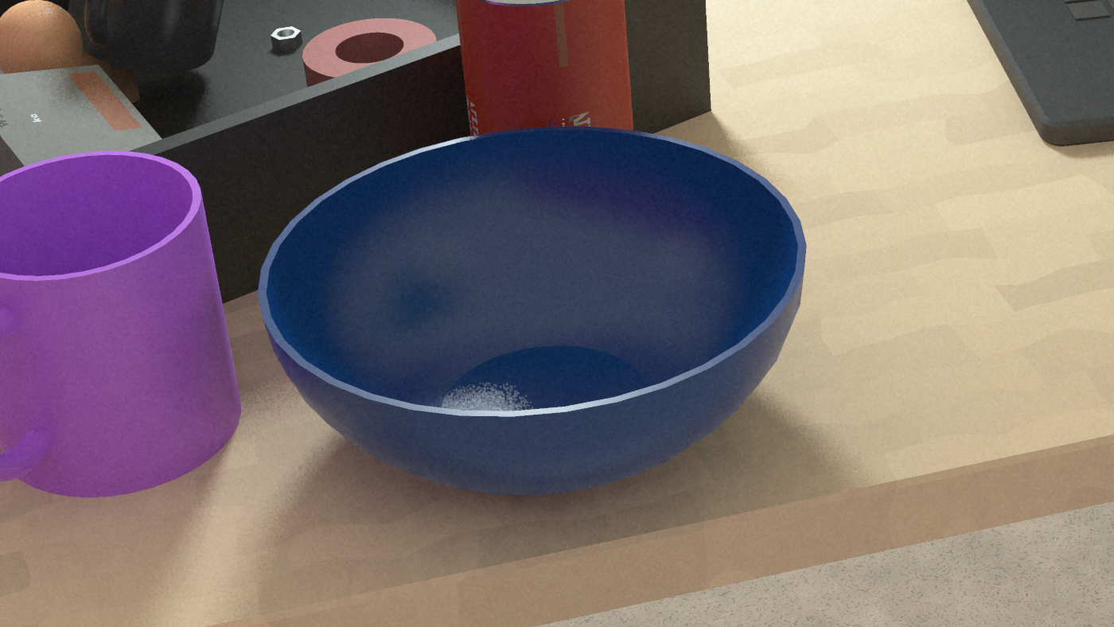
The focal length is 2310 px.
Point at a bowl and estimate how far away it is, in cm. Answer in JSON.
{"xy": [535, 304], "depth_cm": 89.5}
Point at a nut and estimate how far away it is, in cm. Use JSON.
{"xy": [286, 39], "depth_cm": 111.6}
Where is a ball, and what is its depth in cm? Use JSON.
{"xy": [38, 38], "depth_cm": 101.7}
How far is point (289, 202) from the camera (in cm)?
93.1
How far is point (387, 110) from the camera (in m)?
0.939
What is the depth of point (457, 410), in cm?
73.8
